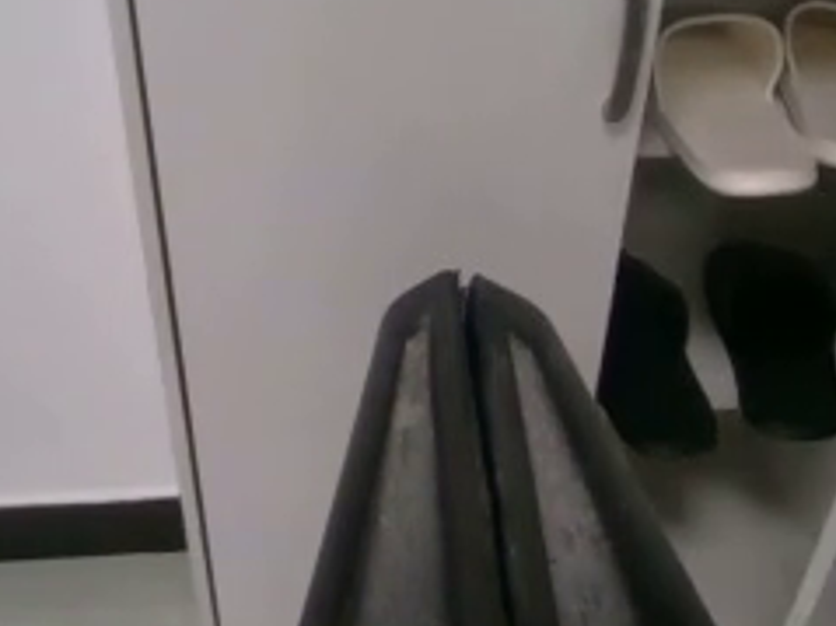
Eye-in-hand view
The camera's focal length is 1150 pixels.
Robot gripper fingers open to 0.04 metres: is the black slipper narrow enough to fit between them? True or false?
false

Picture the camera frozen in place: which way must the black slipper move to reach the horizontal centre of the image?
left

